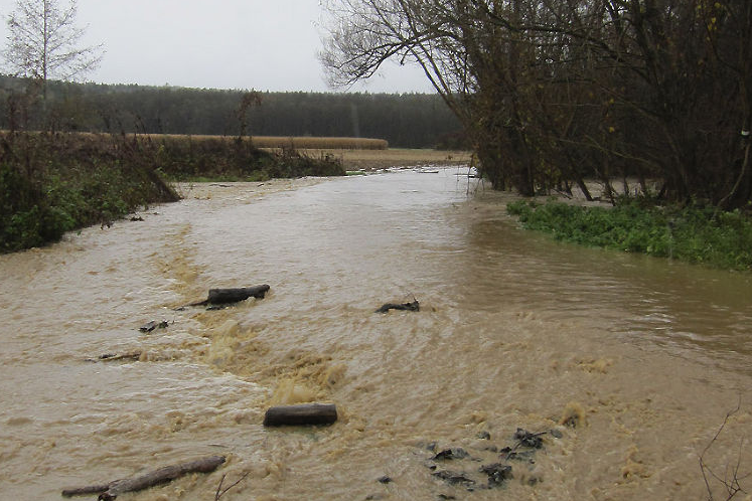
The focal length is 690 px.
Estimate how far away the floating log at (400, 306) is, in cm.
578.5
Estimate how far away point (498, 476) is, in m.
2.986
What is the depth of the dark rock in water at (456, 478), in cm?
297.1
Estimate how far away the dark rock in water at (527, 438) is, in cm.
331.4
